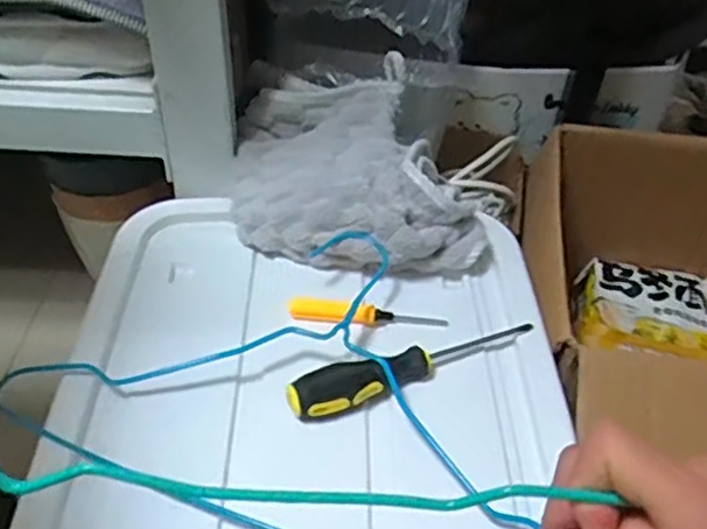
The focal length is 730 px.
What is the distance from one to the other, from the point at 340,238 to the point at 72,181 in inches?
17.62

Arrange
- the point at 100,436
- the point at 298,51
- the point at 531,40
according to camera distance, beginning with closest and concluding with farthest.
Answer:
the point at 100,436, the point at 298,51, the point at 531,40

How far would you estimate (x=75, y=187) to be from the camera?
900 mm

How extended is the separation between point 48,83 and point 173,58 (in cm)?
14.7

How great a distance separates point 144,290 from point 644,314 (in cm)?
57.7

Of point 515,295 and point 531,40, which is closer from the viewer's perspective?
point 515,295

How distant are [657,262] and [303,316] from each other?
0.533 meters

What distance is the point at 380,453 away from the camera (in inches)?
20.55

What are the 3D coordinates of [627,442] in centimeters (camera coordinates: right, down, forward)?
(9.6, 6.3, 25.5)

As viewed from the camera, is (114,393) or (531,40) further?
(531,40)

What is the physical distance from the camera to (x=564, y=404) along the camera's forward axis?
0.545m

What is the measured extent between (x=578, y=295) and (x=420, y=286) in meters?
0.347

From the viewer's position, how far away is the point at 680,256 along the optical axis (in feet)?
2.928

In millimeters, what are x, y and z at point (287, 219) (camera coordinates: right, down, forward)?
(-56, -38, 616)

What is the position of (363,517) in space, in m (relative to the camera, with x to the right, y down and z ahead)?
(0.007, 0.167, 0.477)

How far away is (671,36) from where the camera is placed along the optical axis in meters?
0.927

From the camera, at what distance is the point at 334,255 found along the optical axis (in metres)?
0.619

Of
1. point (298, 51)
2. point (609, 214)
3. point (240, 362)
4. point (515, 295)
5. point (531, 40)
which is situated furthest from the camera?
point (531, 40)

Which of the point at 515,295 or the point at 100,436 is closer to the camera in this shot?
the point at 100,436

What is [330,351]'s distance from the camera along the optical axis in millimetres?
553

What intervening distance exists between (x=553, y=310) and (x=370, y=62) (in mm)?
340

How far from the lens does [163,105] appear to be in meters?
0.640

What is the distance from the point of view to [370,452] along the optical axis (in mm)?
522
